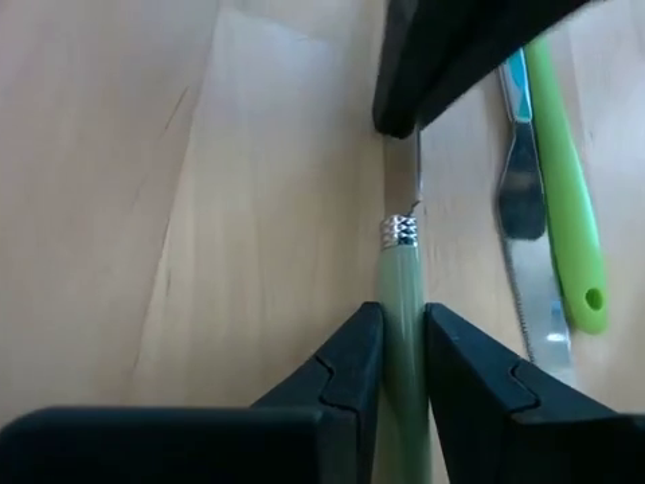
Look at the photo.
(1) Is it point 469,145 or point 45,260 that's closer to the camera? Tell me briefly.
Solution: Closer: point 45,260
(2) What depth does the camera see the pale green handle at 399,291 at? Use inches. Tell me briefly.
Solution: Depth: 3.8 inches.
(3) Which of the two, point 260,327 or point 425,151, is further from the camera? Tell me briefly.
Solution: point 425,151
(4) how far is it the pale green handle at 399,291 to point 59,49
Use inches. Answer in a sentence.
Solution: The distance is about 3.7 inches.
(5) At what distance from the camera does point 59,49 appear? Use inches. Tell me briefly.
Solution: About 4.1 inches.
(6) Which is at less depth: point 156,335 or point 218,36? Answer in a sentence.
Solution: Point 156,335 sits closer.
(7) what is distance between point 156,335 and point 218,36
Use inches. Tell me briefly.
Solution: Straight line: 3.1 inches.
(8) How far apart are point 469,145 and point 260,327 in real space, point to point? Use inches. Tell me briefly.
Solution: Around 3.4 inches, point to point.
